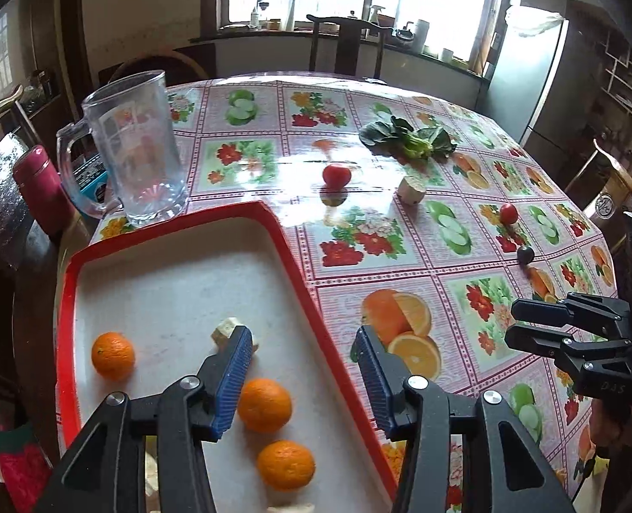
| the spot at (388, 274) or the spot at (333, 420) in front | The spot at (333, 420) |
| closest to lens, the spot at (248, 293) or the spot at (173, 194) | The spot at (248, 293) |
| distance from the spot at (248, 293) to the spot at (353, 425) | 13.0 cm |
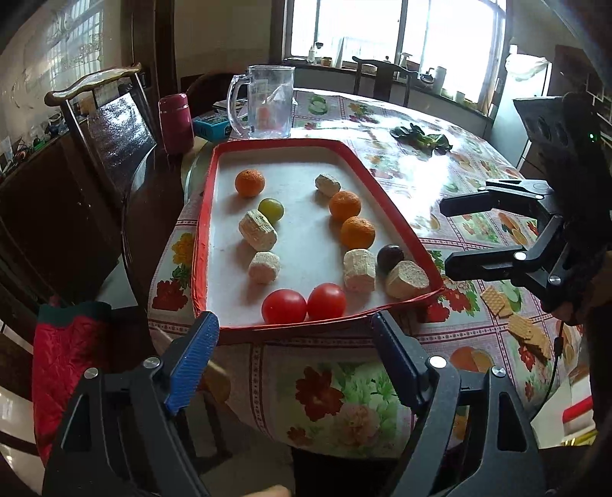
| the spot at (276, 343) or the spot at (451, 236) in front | The spot at (276, 343) |
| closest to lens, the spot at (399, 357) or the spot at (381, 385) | The spot at (399, 357) |
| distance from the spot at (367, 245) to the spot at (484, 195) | 12.8 cm |
